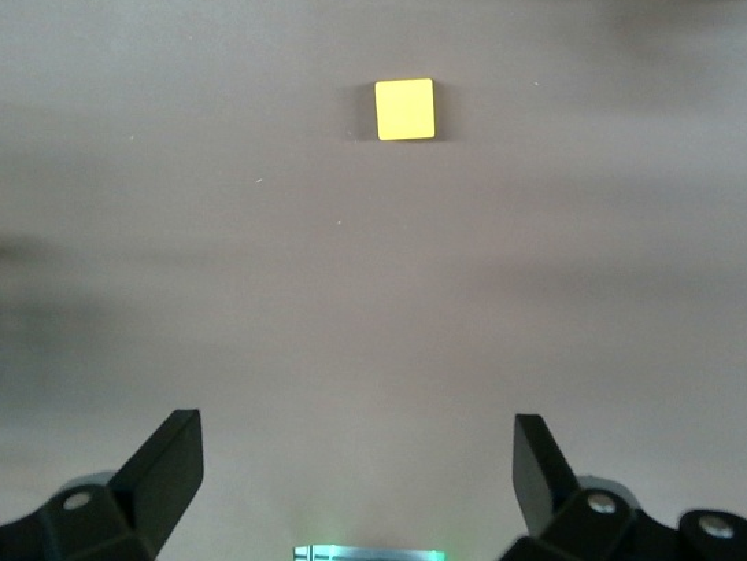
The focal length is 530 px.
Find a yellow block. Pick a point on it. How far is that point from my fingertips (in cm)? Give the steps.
Where the fingertips would meet: at (363, 427), depth ≈ 16.4 cm
Yellow block: at (405, 102), depth ≈ 46.0 cm
Forward = object depth - fingertip depth = 46.0 - 16.4 = 29.6 cm
Right of the fingertips ≈ 1.7 cm
Down from the fingertips ≈ -17.4 cm
Distance = √(forward² + right² + down²) = √(29.6² + 1.7² + (-17.4)²) = 34.4 cm
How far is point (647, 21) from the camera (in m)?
0.478
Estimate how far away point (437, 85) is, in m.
0.499
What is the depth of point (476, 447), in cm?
62.7
